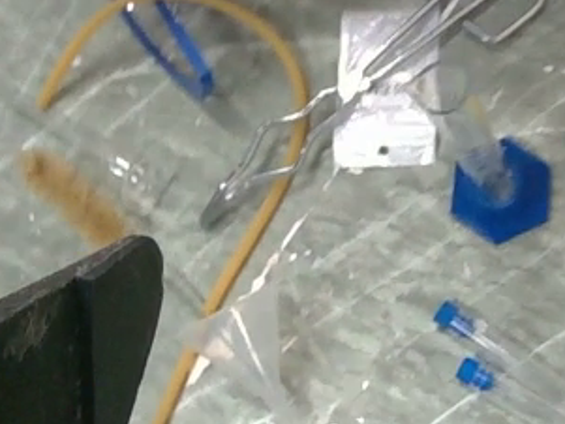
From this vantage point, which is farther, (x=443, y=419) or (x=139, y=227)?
(x=139, y=227)

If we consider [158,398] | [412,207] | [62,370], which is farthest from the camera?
[158,398]

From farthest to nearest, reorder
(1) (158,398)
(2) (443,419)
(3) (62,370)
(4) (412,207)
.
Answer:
(1) (158,398)
(4) (412,207)
(2) (443,419)
(3) (62,370)

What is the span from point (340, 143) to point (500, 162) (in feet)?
0.323

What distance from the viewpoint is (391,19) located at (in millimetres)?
471

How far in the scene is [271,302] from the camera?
0.465 m

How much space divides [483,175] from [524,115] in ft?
0.166

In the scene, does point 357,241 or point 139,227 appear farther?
point 139,227

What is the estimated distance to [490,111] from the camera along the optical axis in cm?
43.8

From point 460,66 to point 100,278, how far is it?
0.354 m

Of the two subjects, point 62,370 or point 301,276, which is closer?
point 62,370

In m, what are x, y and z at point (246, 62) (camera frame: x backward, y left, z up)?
(-0.502, 0.020, 0.091)

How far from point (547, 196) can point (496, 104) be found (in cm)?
6.0

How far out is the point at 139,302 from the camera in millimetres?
149

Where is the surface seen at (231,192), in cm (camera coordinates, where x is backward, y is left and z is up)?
(-48.5, 2.7, 1.2)

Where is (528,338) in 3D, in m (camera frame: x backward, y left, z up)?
(-0.408, -0.126, -0.065)

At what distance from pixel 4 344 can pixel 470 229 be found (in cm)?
35.1

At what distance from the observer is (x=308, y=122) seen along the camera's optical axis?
0.479 metres

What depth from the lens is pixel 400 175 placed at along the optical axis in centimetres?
45.1

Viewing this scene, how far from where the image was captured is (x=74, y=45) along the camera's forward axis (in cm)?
51.9

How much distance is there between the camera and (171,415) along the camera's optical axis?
473 mm

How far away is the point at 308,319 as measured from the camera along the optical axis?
0.455 meters

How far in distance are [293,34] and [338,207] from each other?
0.369 ft
